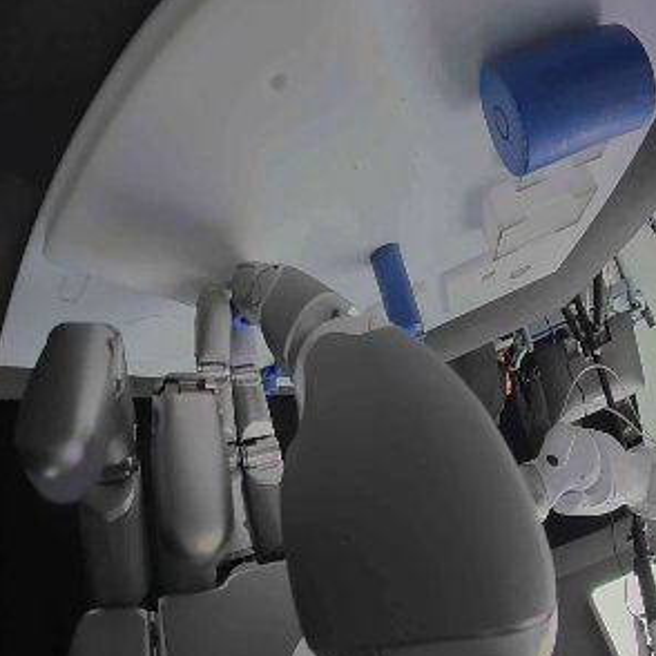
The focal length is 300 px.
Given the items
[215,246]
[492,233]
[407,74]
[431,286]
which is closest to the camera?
[407,74]

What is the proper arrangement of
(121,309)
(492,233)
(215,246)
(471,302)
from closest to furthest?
1. (215,246)
2. (121,309)
3. (492,233)
4. (471,302)

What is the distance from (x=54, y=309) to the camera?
10.4 centimetres

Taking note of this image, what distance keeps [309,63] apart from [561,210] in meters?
0.169

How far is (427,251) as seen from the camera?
0.629ft

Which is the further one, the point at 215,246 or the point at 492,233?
the point at 492,233

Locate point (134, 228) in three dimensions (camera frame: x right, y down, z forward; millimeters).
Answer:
(-59, -26, 80)

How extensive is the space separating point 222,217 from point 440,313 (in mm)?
272

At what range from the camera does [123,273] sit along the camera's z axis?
0.304ft

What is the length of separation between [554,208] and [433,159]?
90 mm

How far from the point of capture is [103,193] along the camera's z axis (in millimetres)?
65

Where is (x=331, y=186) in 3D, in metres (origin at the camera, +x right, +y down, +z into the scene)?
(0.001, -0.040, 0.102)

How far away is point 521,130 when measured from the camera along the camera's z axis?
0.076 metres

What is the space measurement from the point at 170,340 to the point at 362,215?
131 millimetres

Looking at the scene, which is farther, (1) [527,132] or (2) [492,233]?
(2) [492,233]

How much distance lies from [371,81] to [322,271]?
8.6 cm

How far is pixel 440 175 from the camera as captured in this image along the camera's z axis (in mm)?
131

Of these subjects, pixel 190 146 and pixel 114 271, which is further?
pixel 114 271

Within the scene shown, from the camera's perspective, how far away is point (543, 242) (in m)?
0.220

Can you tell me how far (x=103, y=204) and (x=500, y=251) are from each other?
0.651 feet

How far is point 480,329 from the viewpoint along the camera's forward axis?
52.0 centimetres

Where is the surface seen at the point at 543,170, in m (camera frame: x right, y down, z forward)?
(0.107, -0.066, 0.124)

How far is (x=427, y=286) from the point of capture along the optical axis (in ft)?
0.791
